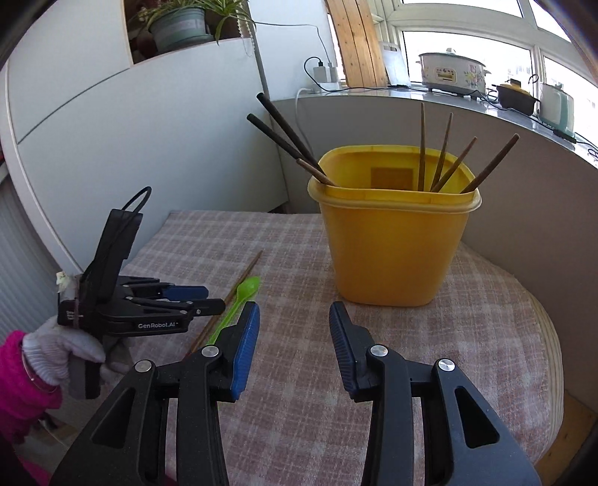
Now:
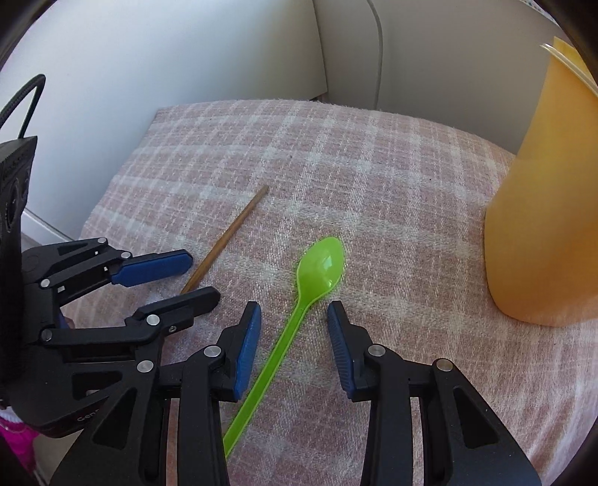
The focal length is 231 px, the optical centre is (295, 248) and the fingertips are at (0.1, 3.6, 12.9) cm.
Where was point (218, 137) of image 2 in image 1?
[208, 233]
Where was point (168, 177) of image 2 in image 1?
[179, 252]
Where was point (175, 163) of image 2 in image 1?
[184, 245]
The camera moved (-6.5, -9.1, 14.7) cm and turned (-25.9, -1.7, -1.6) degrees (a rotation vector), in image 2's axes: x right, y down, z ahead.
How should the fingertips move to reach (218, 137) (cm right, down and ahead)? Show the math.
In image 1: (208, 233)
Lens distortion: too large to triangulate
Estimated depth ≈ 20.2 cm
Right of the camera ≈ -7.7 cm
Down from the camera ≈ -11.2 cm
Offset = (right, down, depth) - fingertips = (-7.7, -11.2, 20.2) - (0.1, 3.6, 12.9) = (-7.8, -14.8, 7.3) cm
Between the fingers? no
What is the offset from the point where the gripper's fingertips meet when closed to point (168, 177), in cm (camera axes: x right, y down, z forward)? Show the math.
In image 1: (179, 252)
Lens distortion: too large to triangulate
Estimated depth ≈ 19.4 cm
Right of the camera ≈ -12.5 cm
Down from the camera ≈ -7.1 cm
Offset = (right, down, depth) - fingertips = (-12.5, -7.1, 19.4) - (0.1, 3.6, 12.9) = (-12.6, -10.7, 6.5) cm
Between the fingers? no
